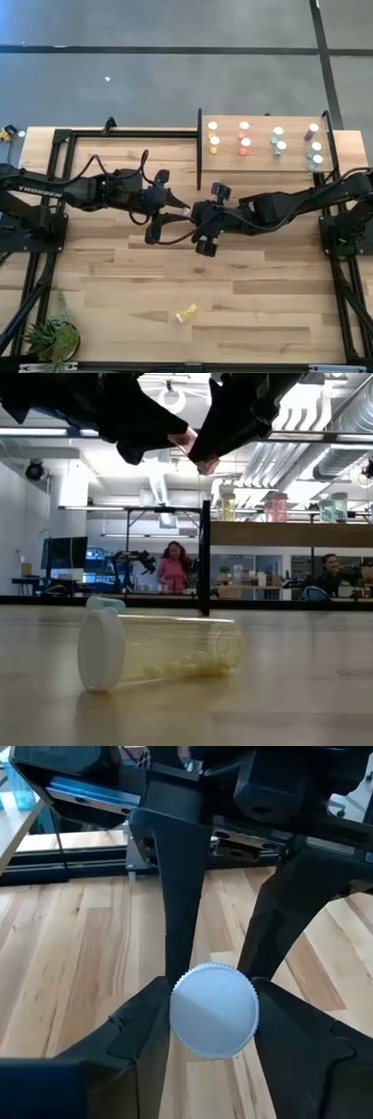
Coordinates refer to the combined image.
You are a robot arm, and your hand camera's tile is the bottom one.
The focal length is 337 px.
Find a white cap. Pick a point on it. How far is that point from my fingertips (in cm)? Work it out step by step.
Where the fingertips would meet: at (217, 993), depth ~ 11.0 cm
White cap: at (215, 1009), depth ~ 9.5 cm
Forward = object depth - fingertip depth = 9.5 - 11.0 = -1.5 cm
Right of the fingertips ~ -0.2 cm
Down from the fingertips ~ 0.2 cm
Straight-line distance = sqrt(forward**2 + right**2 + down**2) = sqrt((-1.5)**2 + (-0.2)**2 + 0.2**2) = 1.5 cm
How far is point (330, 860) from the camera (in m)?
0.133
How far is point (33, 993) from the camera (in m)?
0.374
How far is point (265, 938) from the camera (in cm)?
14.0
